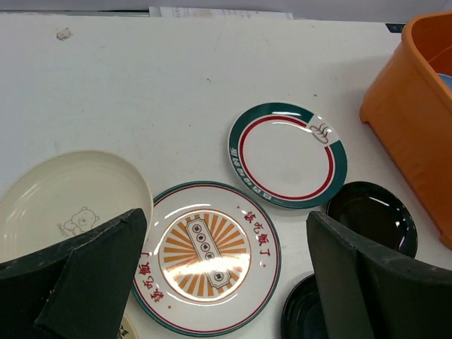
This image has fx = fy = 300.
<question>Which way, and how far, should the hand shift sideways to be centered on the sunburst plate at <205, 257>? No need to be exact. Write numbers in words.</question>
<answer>Left: four centimetres.</answer>
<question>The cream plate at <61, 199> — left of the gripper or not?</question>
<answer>Yes.</answer>
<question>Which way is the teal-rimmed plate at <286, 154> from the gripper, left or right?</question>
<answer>Right.</answer>
